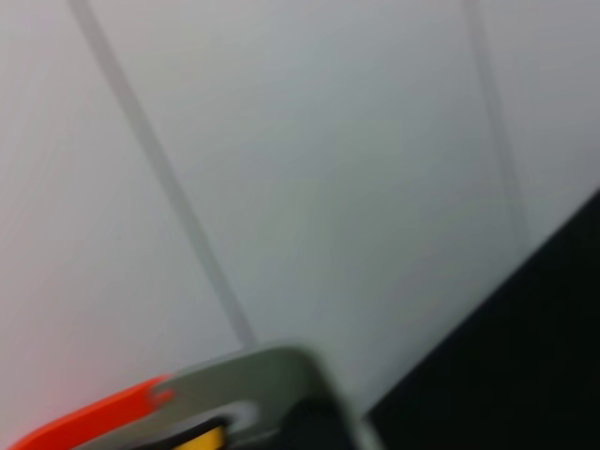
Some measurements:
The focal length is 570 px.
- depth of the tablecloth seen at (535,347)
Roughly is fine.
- 63 centimeters
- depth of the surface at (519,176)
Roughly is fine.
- 73 centimeters
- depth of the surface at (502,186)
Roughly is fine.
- 70 centimeters
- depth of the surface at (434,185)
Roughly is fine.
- 63 centimeters
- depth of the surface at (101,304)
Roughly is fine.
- 47 centimeters
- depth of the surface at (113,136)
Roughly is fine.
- 42 centimeters
